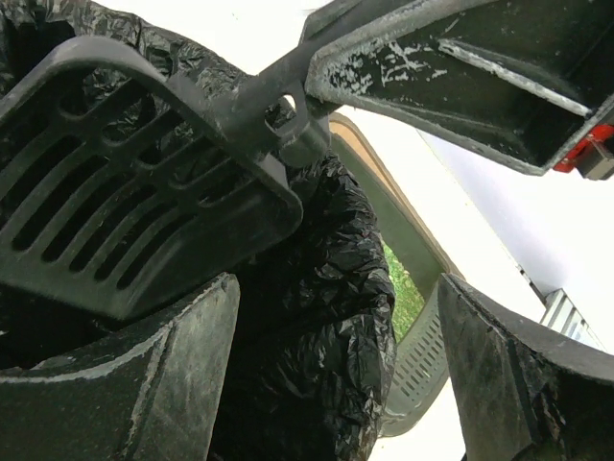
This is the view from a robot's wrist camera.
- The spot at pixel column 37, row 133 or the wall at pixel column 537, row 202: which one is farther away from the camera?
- The wall at pixel column 537, row 202.
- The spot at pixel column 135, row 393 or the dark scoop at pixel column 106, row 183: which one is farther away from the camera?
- The dark scoop at pixel column 106, row 183.
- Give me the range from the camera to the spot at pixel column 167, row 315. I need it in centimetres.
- 10.5 cm.
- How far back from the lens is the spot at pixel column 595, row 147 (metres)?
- 0.117 m.
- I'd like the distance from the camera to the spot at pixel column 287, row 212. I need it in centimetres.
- 16.5 cm.
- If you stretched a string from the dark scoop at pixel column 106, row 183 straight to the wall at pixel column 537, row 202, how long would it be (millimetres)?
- 796 mm.
